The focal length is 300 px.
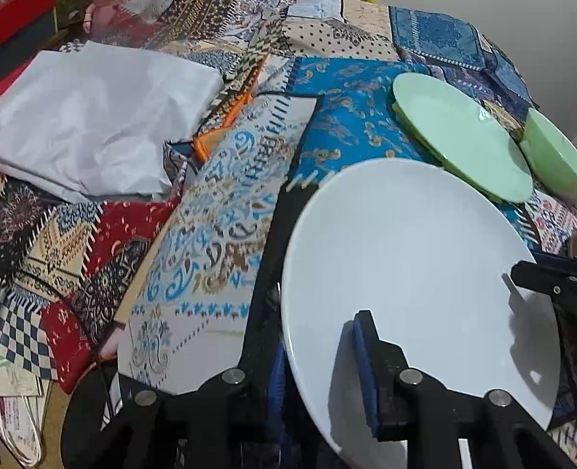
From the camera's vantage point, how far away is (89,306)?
227mm

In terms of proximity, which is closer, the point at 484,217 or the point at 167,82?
the point at 484,217

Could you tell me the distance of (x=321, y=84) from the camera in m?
0.28

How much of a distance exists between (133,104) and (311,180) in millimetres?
355

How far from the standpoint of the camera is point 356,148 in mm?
192

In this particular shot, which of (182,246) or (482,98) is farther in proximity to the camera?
(482,98)

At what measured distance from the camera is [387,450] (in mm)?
83

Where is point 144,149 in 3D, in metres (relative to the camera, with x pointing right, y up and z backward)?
(-0.201, 0.116, -0.361)

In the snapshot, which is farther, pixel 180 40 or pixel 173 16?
pixel 173 16

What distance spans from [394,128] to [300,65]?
0.14 metres

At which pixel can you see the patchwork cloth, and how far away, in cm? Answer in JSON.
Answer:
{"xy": [208, 234], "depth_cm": 18.3}

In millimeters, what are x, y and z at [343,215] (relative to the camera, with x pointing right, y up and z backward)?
(26, 9, -135)

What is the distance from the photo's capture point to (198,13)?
62.2 cm

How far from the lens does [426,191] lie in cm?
16.3

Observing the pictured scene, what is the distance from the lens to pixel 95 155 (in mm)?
346

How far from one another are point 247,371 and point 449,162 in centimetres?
20.7

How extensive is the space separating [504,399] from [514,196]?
0.23 metres

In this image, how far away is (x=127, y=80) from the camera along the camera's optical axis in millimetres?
373
